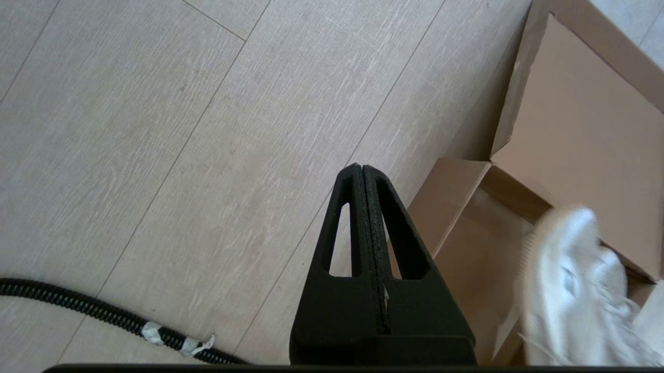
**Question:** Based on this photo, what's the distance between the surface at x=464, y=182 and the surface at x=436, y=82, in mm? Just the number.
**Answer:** 174

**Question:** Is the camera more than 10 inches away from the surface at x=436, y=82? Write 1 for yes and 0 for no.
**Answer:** 1

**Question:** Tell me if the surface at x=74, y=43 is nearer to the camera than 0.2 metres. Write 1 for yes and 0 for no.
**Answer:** 0

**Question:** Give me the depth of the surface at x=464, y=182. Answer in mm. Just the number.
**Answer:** 420

